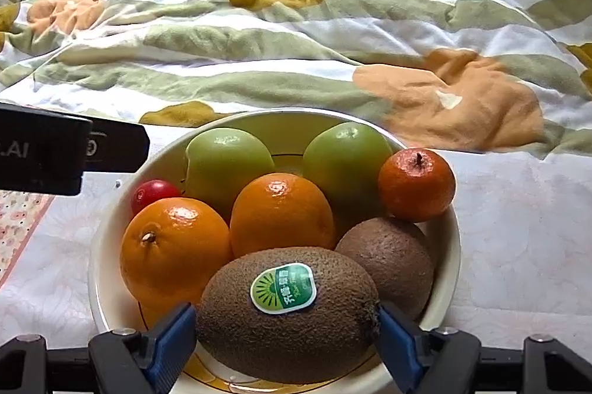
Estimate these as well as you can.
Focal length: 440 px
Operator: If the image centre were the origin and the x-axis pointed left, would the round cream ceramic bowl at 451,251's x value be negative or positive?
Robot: negative
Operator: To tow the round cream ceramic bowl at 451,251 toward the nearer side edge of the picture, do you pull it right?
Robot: yes
